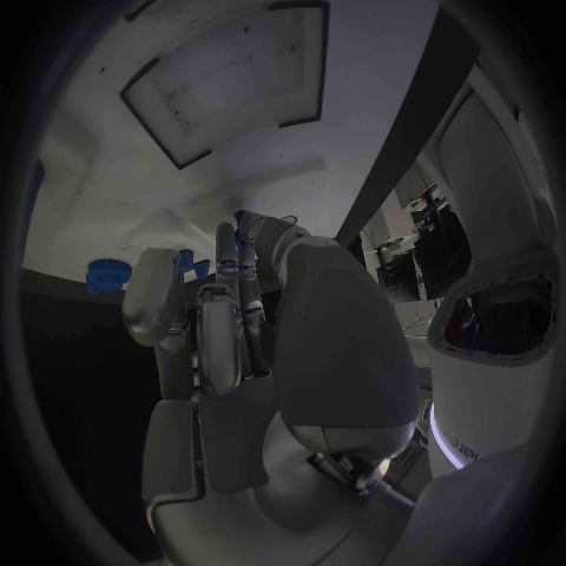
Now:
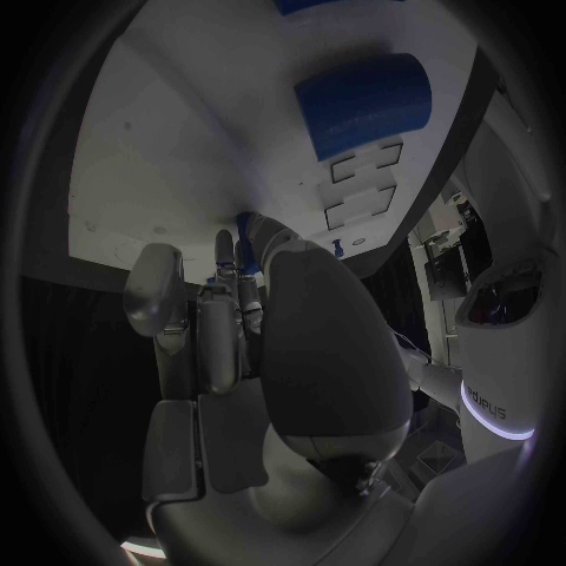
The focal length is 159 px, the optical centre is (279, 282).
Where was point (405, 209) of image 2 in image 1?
[363, 170]
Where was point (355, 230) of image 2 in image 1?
[272, 195]
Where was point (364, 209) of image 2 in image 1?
[258, 107]
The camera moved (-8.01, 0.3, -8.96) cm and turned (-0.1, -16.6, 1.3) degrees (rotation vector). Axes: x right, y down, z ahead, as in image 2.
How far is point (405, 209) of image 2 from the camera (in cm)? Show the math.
Match in image 1: (363, 170)
Lens distortion: too large to triangulate
Estimated depth: about 18.1 cm
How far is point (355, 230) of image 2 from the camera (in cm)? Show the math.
Match in image 1: (272, 195)
Lens distortion: too large to triangulate
Estimated depth: about 20.6 cm
